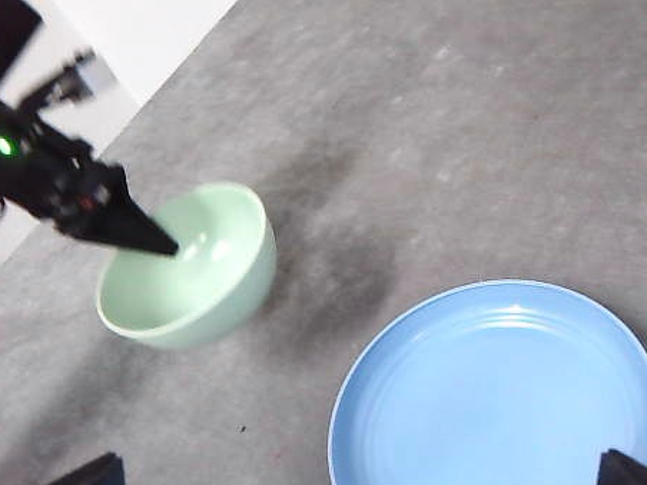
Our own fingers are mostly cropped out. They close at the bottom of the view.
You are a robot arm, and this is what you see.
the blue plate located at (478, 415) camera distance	16.0 inches
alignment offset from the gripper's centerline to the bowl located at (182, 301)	5.4 inches left, then 3.8 inches down
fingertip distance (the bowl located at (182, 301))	15.9 inches
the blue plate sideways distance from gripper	2.9 inches right
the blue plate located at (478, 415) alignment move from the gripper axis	2.9 inches right, then 5.2 inches down
